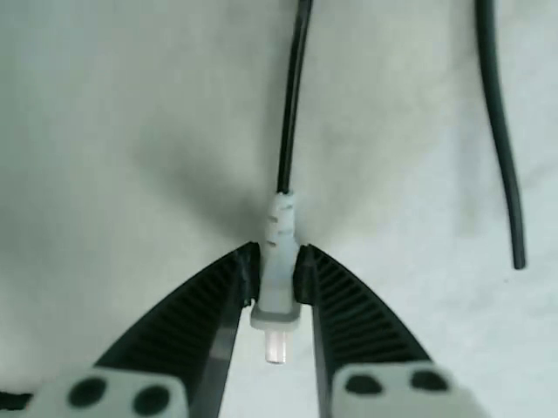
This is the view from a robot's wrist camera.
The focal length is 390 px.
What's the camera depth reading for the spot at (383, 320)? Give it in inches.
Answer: Roughly 3.7 inches.
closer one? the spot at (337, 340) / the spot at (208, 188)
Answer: The spot at (337, 340) is nearer the lens.
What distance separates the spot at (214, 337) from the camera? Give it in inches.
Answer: The depth is 3.6 inches.
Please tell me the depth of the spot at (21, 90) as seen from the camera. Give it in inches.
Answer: The spot at (21, 90) sits about 4.1 inches away.
